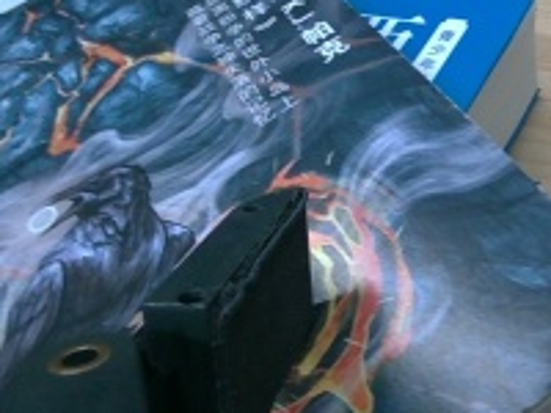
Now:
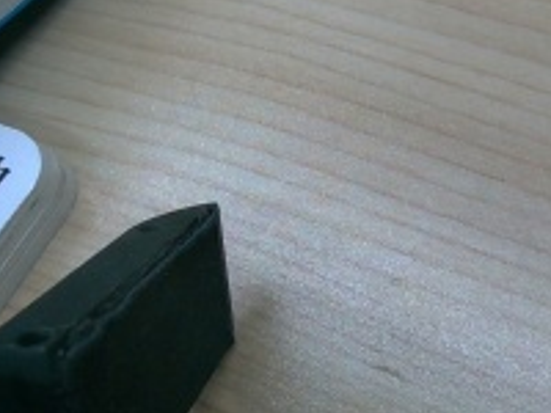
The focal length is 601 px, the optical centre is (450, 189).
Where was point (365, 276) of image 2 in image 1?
out of view
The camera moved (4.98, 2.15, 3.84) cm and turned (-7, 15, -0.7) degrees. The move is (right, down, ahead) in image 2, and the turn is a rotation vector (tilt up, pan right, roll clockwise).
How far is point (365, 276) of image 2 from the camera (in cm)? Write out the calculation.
Match in image 1: out of view, so can't triangulate
Depth ≈ 10.3 cm
